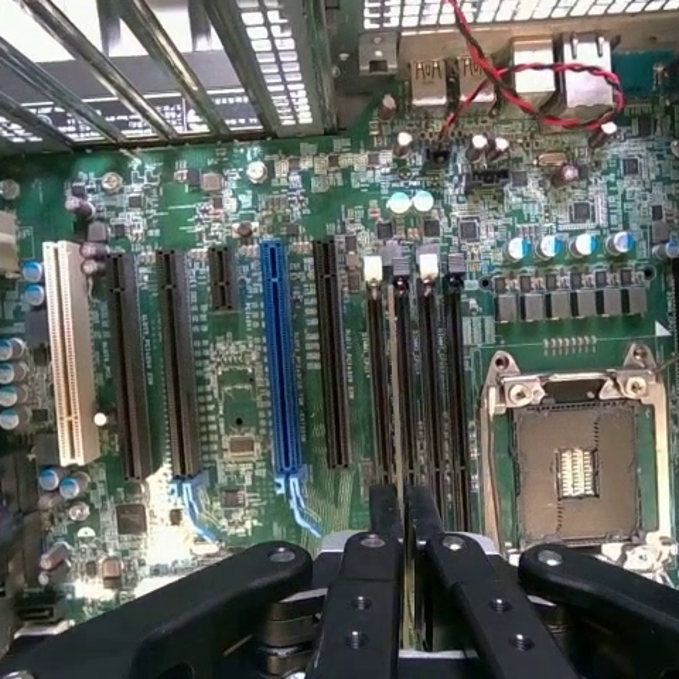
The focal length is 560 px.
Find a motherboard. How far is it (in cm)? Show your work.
Position in the image: (275, 328)
Edges: (2, 356), (677, 318)
Size in pixels = sqrt((677 - 2)^2 + (356 - 318)^2) = 676 px
Real size ≈ 27.2 cm
Depth = focal length * real size / size in pixels = 560 * 27.2 / 676 = 22.5 cm
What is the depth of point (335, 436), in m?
0.22
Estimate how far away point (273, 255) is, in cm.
21.9
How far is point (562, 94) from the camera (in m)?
0.20
